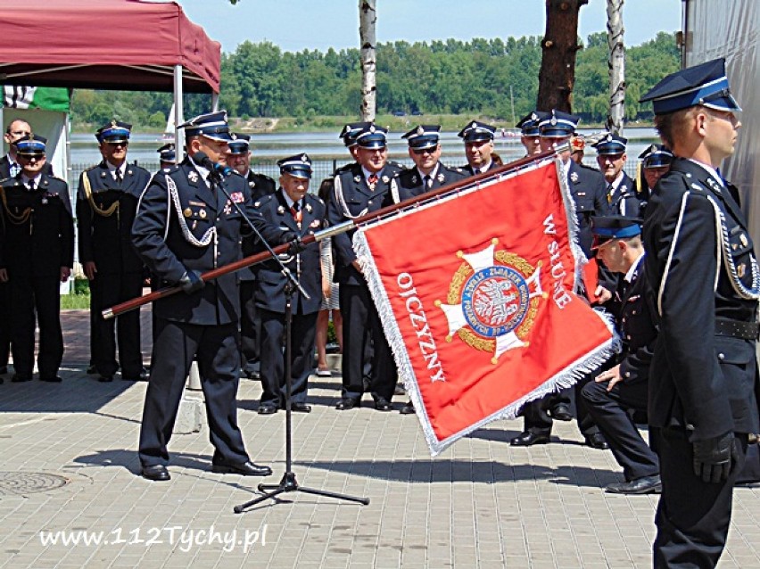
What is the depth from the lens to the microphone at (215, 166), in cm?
807.8
